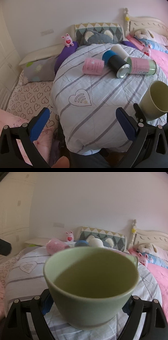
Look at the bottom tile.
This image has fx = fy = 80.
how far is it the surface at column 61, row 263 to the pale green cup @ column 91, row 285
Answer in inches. 2in or so.
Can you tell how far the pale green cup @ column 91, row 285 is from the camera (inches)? Depth: 4in.
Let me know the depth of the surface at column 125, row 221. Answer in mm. About 1072mm.
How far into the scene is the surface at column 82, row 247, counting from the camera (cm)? Somewhere near 10cm.
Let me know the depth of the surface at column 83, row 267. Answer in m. I'd estimate 0.10m.
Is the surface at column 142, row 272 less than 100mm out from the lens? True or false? False
